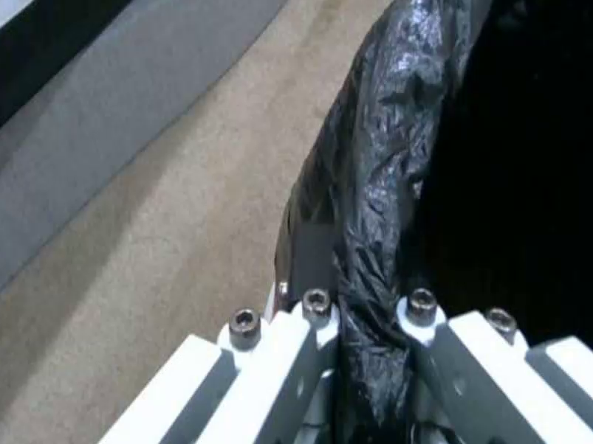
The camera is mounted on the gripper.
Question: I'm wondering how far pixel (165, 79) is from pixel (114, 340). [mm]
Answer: 329

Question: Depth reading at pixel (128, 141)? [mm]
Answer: 611

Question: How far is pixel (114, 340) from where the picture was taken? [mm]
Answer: 497

